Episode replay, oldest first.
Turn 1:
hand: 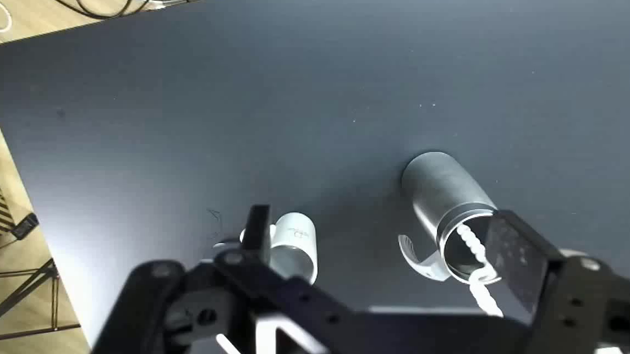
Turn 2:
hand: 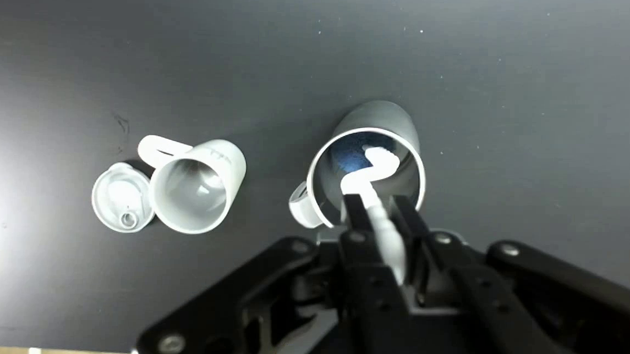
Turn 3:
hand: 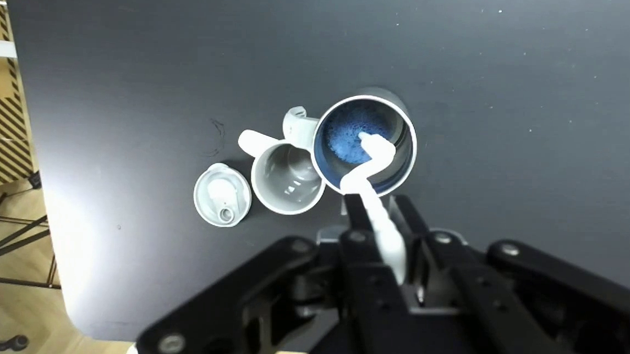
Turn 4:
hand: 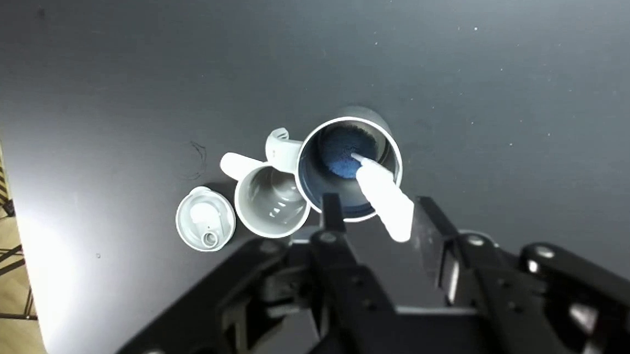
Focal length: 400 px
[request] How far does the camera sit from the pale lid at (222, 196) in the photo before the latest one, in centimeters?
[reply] 59.2
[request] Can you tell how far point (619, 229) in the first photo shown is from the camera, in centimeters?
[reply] 67.0
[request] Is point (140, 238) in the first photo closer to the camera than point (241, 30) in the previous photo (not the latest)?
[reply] No
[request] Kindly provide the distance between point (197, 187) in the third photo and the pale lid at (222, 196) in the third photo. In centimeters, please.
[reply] 4.0
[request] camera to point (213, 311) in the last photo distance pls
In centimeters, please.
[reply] 9.2
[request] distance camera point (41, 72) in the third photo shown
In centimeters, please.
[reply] 61.1
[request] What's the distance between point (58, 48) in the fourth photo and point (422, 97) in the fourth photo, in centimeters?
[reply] 51.3
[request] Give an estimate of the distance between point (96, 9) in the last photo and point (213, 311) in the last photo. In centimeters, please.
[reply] 59.8
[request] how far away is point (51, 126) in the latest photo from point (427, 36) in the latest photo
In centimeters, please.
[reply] 55.0
